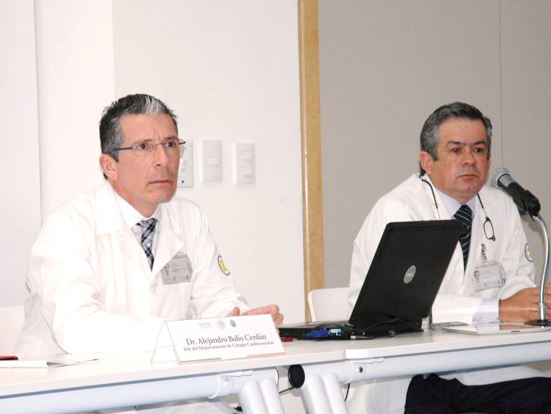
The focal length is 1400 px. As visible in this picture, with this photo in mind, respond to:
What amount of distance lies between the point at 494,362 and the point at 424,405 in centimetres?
101

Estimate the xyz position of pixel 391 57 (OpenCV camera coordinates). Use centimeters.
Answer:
(63, -82, 764)

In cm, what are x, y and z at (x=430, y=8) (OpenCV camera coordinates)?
(87, -111, 784)

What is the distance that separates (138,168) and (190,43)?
167 centimetres

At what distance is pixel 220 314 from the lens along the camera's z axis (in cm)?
513

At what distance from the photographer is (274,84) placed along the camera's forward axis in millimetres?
7039

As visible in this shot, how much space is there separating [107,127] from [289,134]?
2.02 metres

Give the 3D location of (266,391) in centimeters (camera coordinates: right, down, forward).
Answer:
(-2, 44, 336)

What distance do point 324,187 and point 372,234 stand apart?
1.58m

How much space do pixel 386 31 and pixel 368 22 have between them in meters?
0.14

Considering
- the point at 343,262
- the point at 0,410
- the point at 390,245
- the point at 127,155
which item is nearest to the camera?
the point at 0,410

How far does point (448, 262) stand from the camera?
4.38 meters

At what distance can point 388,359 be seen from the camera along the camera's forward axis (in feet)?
12.0

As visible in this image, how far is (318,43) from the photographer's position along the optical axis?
727 cm

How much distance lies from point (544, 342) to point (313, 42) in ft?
10.9

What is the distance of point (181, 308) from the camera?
5.27 m

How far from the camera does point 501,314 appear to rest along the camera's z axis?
16.5 feet

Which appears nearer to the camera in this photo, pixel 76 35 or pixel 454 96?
pixel 76 35

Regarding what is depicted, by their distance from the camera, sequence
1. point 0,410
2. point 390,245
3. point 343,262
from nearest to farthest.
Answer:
1. point 0,410
2. point 390,245
3. point 343,262

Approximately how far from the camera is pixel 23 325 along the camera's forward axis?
16.3 feet

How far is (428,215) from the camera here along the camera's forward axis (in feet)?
19.3

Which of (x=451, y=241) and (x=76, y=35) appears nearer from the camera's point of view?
(x=451, y=241)

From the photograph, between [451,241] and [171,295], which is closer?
[451,241]
